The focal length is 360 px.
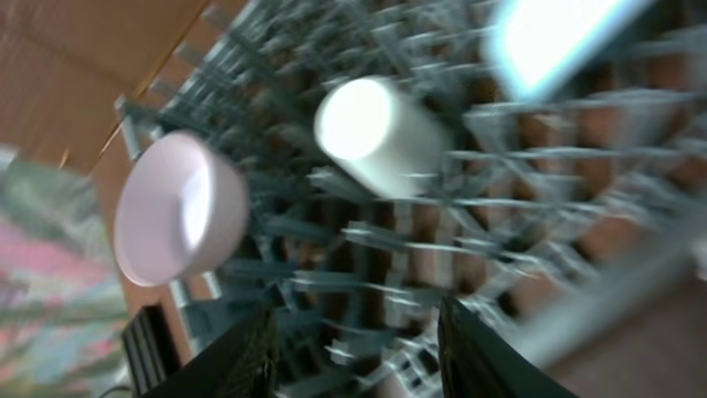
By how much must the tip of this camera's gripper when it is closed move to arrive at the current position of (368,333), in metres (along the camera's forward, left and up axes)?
(0.156, -0.013, -0.060)

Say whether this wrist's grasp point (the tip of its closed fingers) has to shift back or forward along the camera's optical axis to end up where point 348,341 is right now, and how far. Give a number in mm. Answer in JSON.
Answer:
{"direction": "forward", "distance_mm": 131}

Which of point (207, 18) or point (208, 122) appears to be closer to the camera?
point (208, 122)

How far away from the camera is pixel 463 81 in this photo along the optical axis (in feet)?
0.975

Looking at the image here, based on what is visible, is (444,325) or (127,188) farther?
(127,188)

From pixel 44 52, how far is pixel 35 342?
795 mm

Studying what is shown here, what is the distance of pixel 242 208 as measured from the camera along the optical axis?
0.840 ft

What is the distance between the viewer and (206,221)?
0.239 meters

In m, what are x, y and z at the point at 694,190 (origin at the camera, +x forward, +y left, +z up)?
(0.213, -0.207, 0.004)

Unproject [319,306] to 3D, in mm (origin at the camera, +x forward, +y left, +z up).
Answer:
(323, 28, -99)

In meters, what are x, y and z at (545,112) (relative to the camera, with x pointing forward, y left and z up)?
(0.264, -0.145, 0.063)

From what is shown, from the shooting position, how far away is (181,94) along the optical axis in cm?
49.5

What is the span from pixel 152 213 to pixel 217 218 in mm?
91

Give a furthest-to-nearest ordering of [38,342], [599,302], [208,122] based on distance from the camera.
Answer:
[38,342]
[208,122]
[599,302]

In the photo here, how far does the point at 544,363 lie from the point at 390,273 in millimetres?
125

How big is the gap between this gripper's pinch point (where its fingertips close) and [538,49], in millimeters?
171

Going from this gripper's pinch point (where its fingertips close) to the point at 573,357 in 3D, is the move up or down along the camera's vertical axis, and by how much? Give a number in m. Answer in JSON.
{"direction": "down", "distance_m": 0.069}

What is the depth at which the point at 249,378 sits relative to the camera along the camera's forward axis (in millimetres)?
74

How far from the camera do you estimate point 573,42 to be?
165mm

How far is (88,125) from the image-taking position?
24.20 inches

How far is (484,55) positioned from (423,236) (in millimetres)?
158

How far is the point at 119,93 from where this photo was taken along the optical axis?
607 mm

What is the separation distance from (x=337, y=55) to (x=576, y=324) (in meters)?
0.319

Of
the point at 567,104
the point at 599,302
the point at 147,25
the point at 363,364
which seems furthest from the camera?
the point at 147,25

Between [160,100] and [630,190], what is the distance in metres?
0.630

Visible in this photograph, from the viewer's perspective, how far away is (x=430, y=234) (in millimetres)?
295

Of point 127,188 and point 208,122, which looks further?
point 208,122
